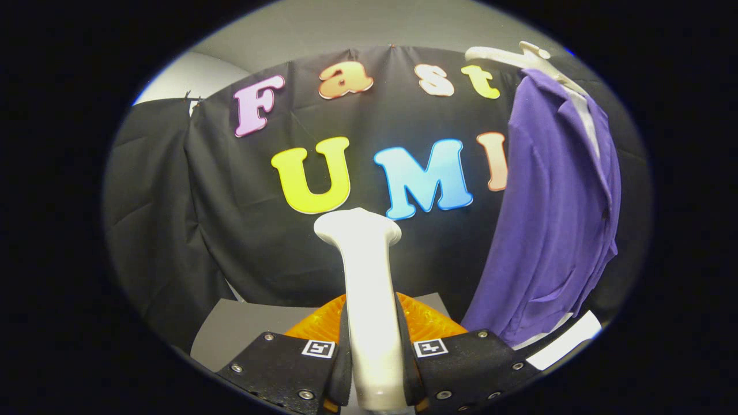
- the black cloth wall at <231, 231> depth: 60.3 centimetres
- true distance the surface at <512, 128> to the surface at <452, 305>: 103.9 centimetres
- range offset the surface at <328, 169> behind the surface at <256, 320>: 43.0 centimetres
- the surface at <324, 210> distance from viewpoint: 71.9 centimetres
- farther of the surface at <452, 305> and the surface at <295, 121>: the surface at <452, 305>
- range to the surface at <512, 128>: 15.9 centimetres
